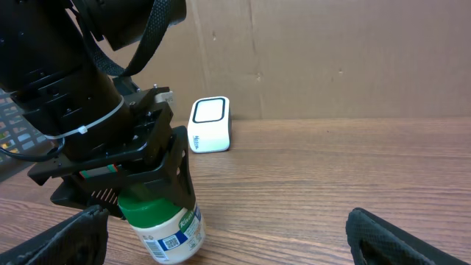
* **axial distance tip to the bottle @ <167, 225> (centimetres):** 9.0
* **claw alignment to the bottle @ <167, 225> (centimetres; count right and up as positive):** [-6.1, -9.7]
